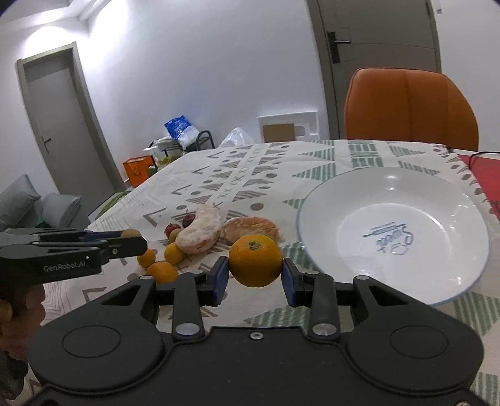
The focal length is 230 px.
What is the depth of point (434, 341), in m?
0.041
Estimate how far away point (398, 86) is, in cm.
56.8
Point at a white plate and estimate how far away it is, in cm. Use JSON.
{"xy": [407, 229], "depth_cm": 22.1}
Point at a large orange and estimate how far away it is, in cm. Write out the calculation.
Location: (256, 258)
Endpoints: (228, 260), (282, 260)
Apparent size = 282 - 228 = 54 px
Real size ≈ 3.0 cm
Depth = focal length · real size / apparent size = 230 · 3.0 / 54 = 12.8 cm
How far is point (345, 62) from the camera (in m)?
1.273
